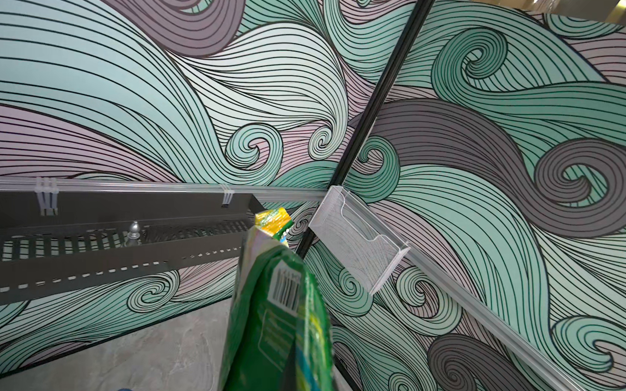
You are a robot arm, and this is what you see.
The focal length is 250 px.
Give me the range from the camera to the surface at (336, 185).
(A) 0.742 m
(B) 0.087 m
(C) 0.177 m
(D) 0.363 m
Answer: A
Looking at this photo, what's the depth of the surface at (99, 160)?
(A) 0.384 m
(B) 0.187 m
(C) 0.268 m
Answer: A
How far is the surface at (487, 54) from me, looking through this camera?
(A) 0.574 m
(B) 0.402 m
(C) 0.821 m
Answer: A
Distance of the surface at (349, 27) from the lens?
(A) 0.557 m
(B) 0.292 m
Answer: A
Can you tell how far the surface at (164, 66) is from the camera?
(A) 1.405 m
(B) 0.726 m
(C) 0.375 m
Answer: C
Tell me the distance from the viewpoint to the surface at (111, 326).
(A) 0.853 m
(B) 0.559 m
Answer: B
